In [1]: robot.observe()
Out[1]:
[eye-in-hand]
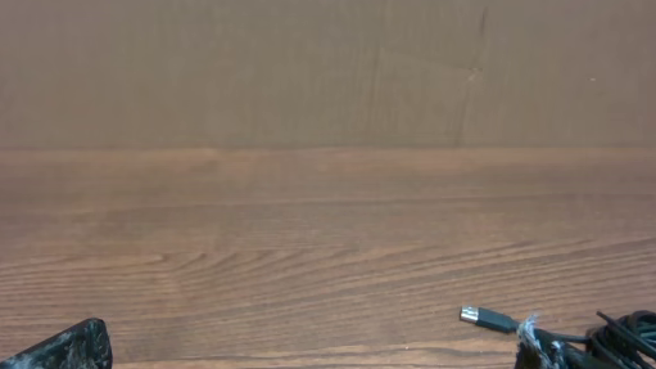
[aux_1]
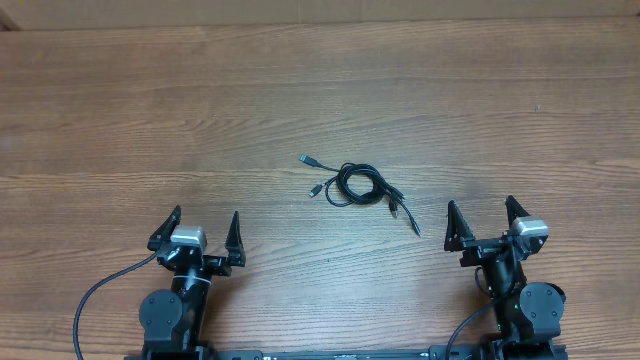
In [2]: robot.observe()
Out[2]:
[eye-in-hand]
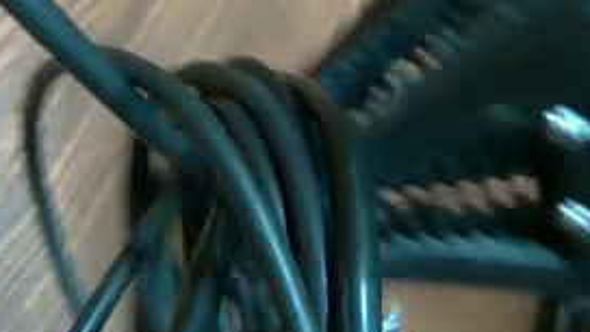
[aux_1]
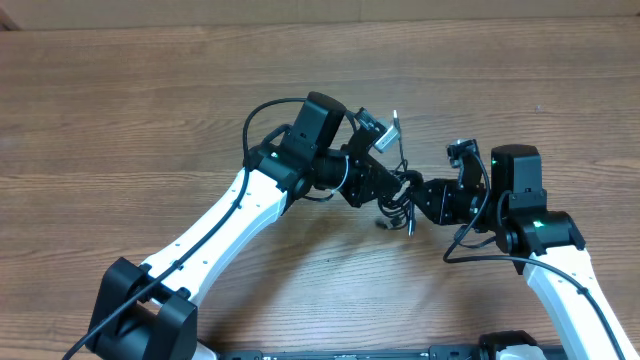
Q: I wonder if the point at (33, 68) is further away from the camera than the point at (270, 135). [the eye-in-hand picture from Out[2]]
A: yes
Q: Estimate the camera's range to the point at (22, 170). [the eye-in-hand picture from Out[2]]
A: about 27.9 cm
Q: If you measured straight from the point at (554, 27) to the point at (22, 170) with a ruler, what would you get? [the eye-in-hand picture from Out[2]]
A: about 22.7 cm
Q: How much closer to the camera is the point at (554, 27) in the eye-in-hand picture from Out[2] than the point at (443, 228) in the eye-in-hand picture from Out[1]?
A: 34.7 cm
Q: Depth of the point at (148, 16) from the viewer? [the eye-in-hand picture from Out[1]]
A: about 52.1 cm
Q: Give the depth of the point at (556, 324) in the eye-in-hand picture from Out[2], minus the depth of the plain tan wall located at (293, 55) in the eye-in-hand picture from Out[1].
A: -17.1 cm
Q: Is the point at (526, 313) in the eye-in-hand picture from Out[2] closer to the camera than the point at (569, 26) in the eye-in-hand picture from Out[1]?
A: yes
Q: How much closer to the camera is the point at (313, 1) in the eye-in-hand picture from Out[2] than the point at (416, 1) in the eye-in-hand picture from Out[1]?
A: 17.1 cm
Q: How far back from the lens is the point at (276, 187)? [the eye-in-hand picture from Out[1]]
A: about 51.6 cm
